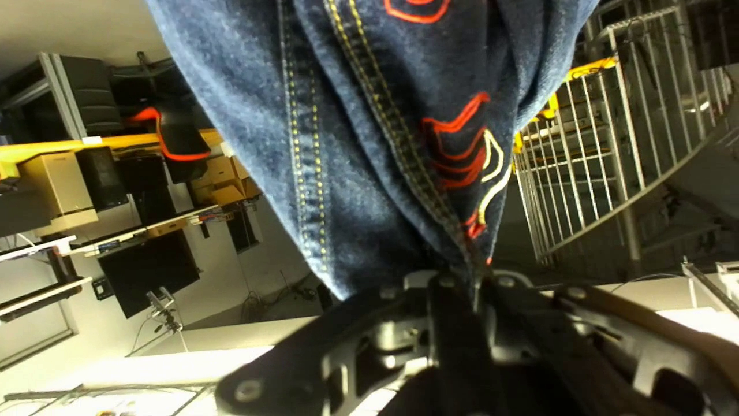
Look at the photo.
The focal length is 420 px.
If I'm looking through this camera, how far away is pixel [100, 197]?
12.7 ft
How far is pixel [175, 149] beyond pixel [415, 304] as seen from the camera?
12.8 ft
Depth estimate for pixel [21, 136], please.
12.5 ft
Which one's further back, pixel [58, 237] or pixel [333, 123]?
pixel [58, 237]
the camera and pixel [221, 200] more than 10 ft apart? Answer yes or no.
yes
